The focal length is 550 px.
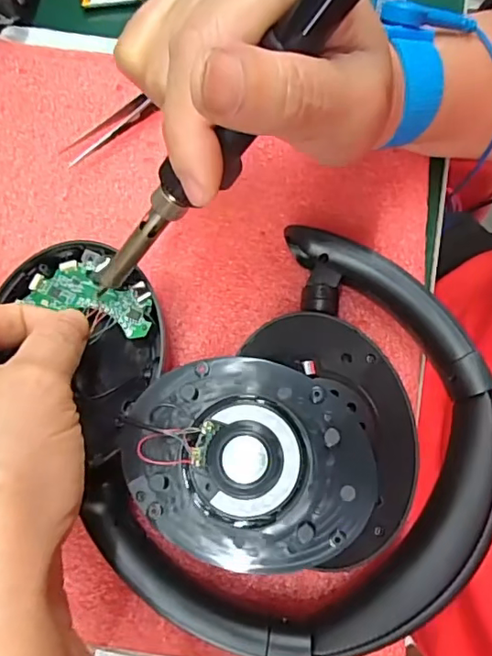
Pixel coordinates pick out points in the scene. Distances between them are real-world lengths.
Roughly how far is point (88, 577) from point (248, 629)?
6.8cm

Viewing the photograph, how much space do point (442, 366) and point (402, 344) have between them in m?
0.024

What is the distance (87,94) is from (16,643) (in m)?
0.235

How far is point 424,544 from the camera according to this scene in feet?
0.664

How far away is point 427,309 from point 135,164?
0.489 ft

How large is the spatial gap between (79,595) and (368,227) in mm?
197

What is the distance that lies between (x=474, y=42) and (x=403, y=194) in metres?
0.066

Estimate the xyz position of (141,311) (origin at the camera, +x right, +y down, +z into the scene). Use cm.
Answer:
(-4.3, -0.7, 22.5)

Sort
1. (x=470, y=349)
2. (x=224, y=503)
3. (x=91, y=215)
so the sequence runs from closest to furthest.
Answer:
(x=224, y=503), (x=470, y=349), (x=91, y=215)

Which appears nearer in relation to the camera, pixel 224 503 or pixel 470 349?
pixel 224 503

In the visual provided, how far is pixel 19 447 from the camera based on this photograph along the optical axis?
14.6 cm

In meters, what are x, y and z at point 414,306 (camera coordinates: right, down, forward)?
(0.067, -0.008, 0.220)

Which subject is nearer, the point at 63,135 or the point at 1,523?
the point at 1,523

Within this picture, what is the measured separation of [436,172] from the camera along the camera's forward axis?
25.8 centimetres

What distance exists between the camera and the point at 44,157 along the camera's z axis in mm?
261

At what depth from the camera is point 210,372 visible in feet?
0.657

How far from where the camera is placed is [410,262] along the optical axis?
0.817ft

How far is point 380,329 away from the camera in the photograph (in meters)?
0.241

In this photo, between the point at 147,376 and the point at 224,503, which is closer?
the point at 224,503

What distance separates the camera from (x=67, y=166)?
259 millimetres

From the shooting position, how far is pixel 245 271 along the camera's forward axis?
248 mm

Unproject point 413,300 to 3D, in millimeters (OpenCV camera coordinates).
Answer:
(67, -11, 220)

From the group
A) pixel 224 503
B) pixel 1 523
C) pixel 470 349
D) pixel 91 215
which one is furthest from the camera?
pixel 91 215
